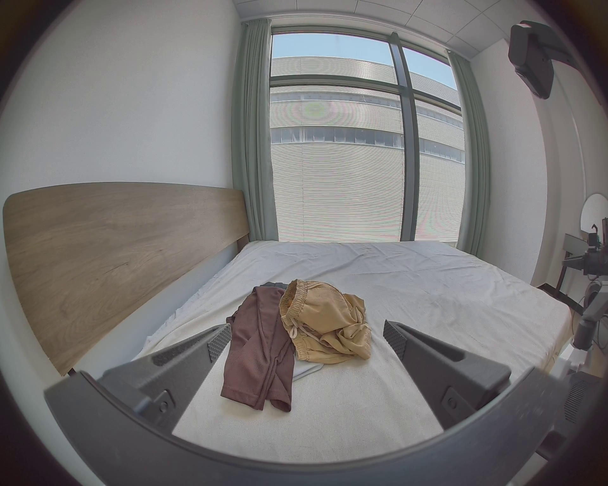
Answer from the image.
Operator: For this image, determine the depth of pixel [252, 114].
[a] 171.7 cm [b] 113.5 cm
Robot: b
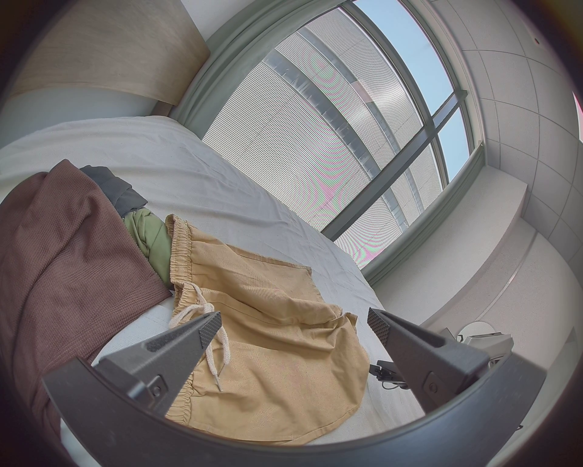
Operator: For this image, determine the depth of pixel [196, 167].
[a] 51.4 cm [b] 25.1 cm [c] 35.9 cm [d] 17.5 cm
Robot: a
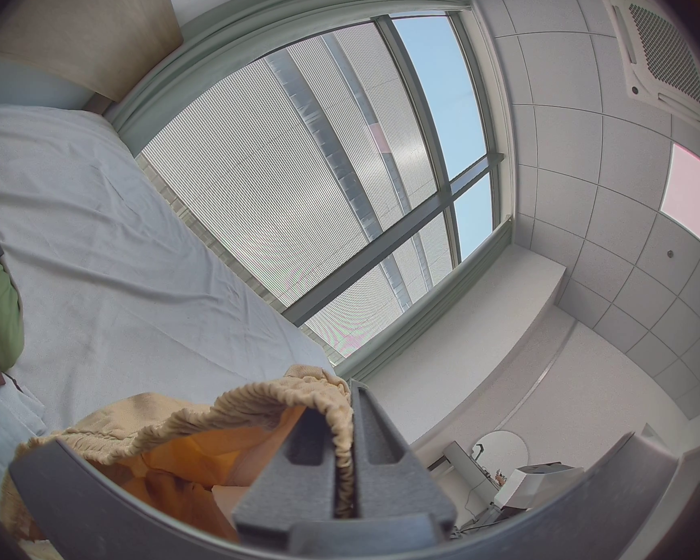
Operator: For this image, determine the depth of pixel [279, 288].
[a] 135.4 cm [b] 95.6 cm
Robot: a
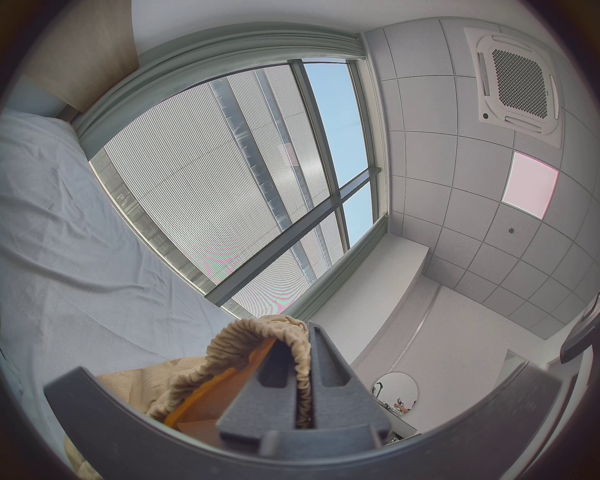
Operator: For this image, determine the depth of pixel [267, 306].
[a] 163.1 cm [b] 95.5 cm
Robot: a
